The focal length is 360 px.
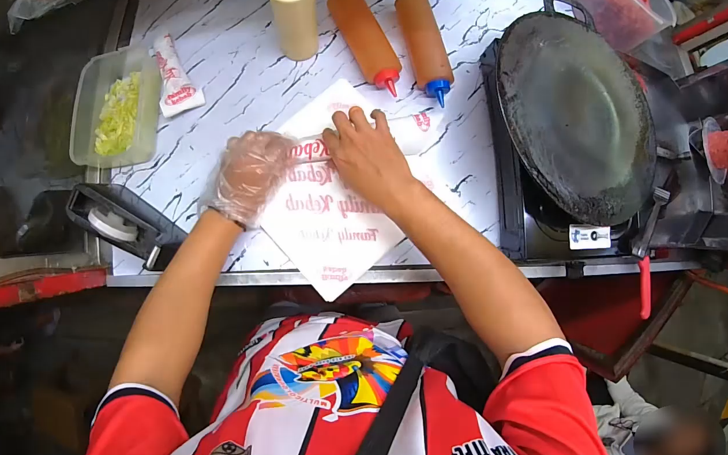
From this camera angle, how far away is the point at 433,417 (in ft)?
0.886

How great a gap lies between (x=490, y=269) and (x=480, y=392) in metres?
0.192

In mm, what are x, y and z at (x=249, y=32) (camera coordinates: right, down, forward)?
(-186, -347, 527)

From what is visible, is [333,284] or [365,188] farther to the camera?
[333,284]

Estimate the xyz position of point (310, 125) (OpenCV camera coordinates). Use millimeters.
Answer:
(-79, -156, 522)

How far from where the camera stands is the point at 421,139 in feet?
1.790

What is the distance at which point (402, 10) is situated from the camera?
511mm

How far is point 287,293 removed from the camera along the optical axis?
3.507 ft

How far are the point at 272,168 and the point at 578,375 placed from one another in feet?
1.419

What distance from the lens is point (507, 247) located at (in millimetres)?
533

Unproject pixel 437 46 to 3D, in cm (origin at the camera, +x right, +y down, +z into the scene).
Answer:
(12.3, -29.0, 50.8)

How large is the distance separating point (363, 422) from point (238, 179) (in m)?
0.320

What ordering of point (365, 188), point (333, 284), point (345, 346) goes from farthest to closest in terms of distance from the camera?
point (333, 284)
point (365, 188)
point (345, 346)

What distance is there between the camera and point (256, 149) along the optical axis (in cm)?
43.1

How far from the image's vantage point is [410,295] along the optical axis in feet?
3.452

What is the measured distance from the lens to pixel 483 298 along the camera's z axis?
35.7cm

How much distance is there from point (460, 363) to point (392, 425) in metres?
0.172

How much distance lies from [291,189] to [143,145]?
10.55 inches

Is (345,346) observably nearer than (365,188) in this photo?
Yes

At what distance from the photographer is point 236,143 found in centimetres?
44.0

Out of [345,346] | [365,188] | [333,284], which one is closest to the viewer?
[345,346]

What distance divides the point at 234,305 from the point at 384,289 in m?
0.782
